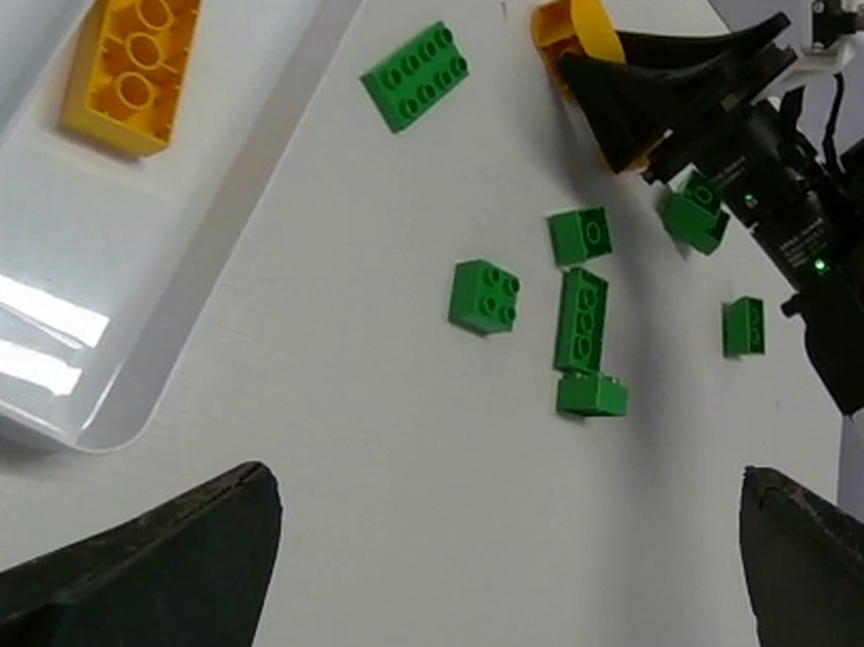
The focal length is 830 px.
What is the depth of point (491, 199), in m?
0.476
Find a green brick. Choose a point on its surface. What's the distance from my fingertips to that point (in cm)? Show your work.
Where the fingertips would meet: pixel (505, 484), depth ≈ 14.9 cm
Green brick: pixel (427, 66), depth ≈ 42.7 cm
Ahead = object depth - fingertip depth = 42.7 - 14.9 = 27.8 cm
Right of the fingertips ≈ -5.0 cm
Down from the fingertips ≈ -18.4 cm
Total distance = √(ahead² + right² + down²) = √(27.8² + (-5.0)² + (-18.4)²) = 33.7 cm
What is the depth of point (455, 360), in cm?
44.9
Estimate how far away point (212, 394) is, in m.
0.341
